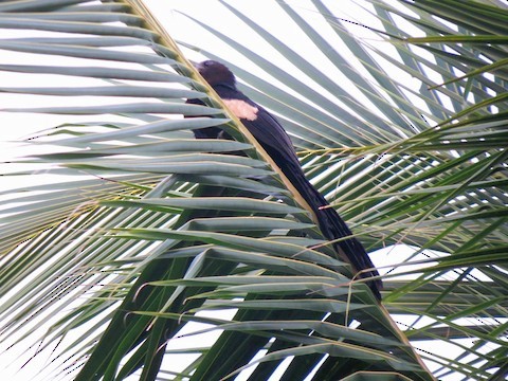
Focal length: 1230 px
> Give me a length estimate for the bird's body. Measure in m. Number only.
0.40
